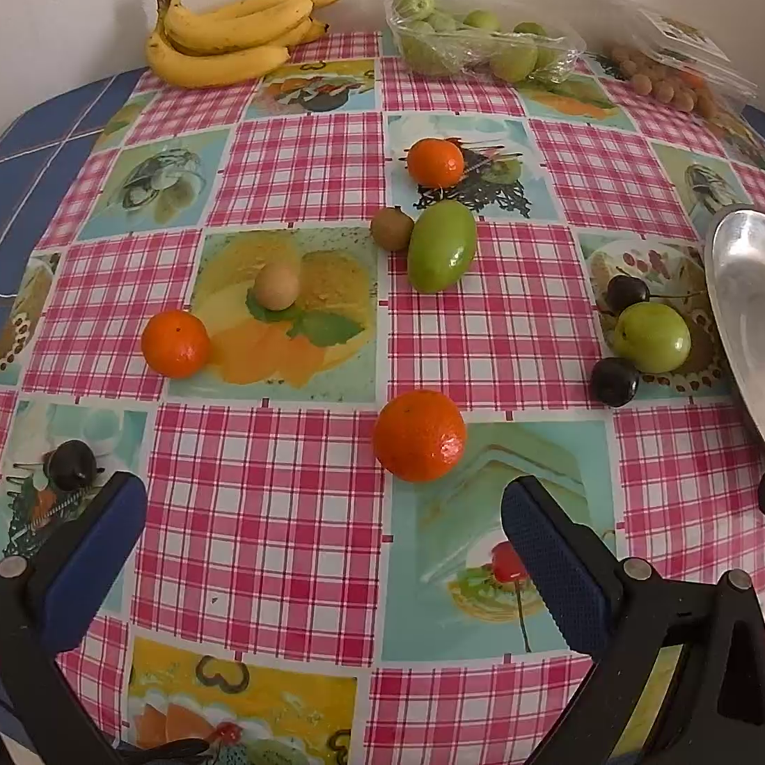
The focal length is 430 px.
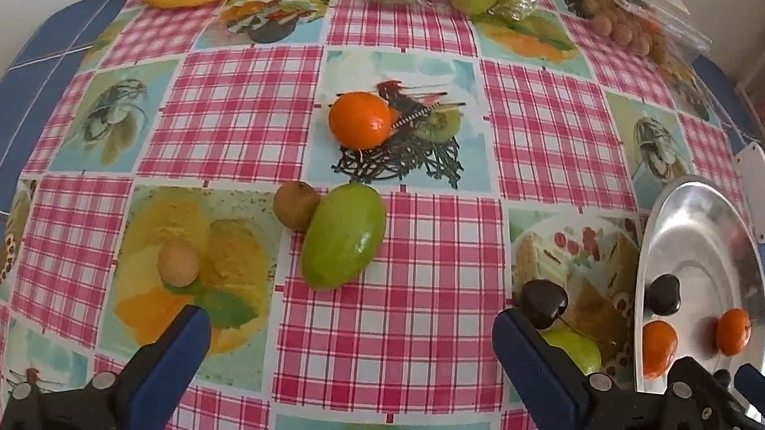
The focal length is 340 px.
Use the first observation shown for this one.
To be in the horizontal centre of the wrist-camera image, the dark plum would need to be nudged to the right.
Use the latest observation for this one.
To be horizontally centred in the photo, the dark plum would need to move left.
